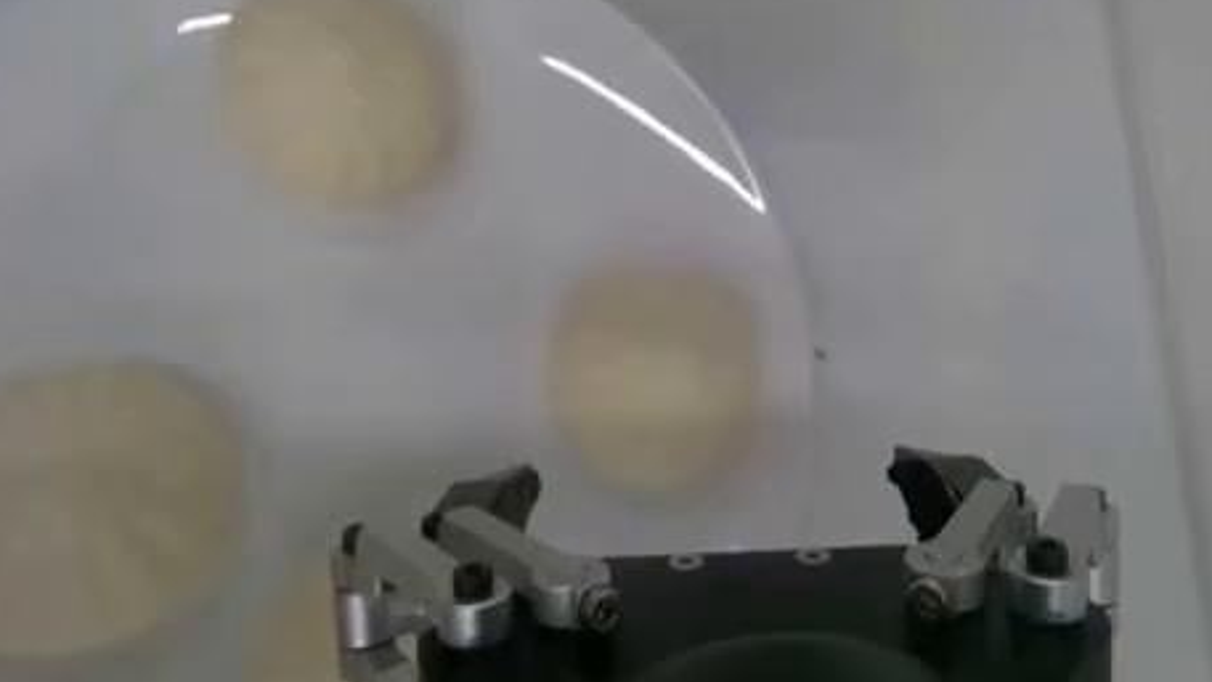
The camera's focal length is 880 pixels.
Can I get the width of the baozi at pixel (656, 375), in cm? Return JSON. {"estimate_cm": 8.8}
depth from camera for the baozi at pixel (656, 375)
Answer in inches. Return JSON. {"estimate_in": 13.6}
